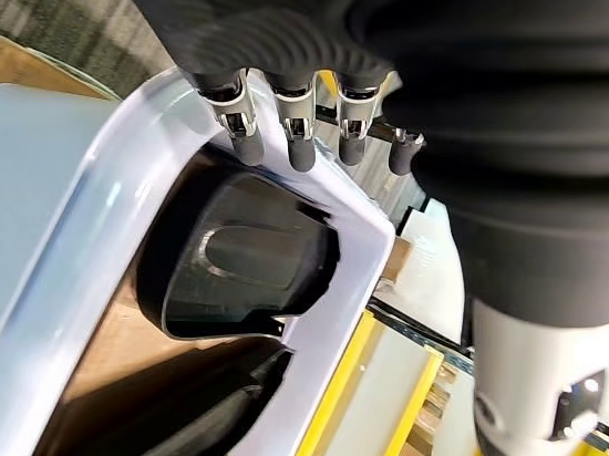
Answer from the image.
Input: Tell me how far into the scene the spot at pixel column 558, row 237 sits, measured from the camera. In centimetres, please. Number only.
Output: 5.0
Input: Guess how far the spot at pixel column 439, row 395 is from the lens. In centimetres, please. Number only.
Output: 114.9
Input: How much distance separates the camera from the spot at pixel column 156, row 190 (centimetres)? Number only.
Output: 15.6
Input: Which would the camera see as farther away: the spot at pixel column 589, row 315 or the spot at pixel column 26, row 161?
Output: spot at pixel column 26, row 161
Input: Give me the difference in range between the spot at pixel column 47, row 31 and the spot at pixel column 156, row 113, the first being farther. In centimetres, please. Number only.
Output: 36.2
Input: Can you estimate how far the spot at pixel column 47, row 31 is from the spot at pixel column 156, row 190 (centimetres)? Number only.
Output: 53.3
Input: How much is the distance from the spot at pixel column 156, row 113 to the spot at pixel column 589, row 315 (centimetres)? Number only.
Output: 15.7
